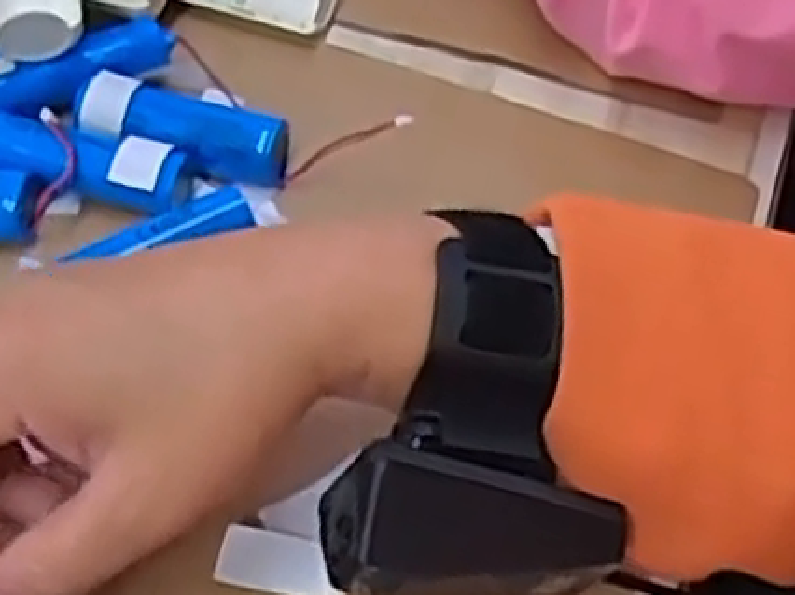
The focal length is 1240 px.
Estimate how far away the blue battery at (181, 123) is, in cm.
42.6
